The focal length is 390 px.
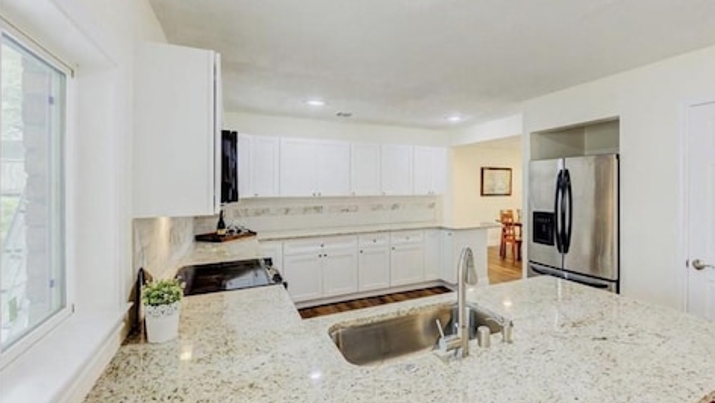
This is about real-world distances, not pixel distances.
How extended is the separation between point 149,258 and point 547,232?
3039 mm

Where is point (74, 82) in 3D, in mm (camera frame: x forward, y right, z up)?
(1395, -900, 382)

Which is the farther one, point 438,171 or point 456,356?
point 438,171

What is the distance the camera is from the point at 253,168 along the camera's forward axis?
4.54m

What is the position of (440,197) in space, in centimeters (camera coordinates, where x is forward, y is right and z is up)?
(574, 127, 5)

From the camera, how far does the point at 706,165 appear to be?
2202mm

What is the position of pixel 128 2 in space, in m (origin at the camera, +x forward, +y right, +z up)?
(1.60, -0.85, 0.74)

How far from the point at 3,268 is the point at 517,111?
4157mm

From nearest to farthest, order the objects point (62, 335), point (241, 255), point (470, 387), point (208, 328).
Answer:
point (470, 387), point (62, 335), point (208, 328), point (241, 255)

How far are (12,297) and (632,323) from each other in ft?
6.47

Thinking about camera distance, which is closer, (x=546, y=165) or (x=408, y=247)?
(x=546, y=165)

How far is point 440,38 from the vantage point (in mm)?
2234

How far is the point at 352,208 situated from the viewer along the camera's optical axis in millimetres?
5366

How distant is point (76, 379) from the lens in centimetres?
100

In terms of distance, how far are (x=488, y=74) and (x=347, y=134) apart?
8.03 feet

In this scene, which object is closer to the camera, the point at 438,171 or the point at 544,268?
the point at 544,268

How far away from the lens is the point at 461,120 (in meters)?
4.69

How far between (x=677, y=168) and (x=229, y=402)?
114 inches

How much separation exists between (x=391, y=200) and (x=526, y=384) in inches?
180

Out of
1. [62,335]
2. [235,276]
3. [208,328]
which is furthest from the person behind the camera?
[235,276]

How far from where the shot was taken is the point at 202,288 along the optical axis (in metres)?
2.13

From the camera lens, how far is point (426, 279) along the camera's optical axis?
16.7 feet

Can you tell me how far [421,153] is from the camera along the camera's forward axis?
5.31 m
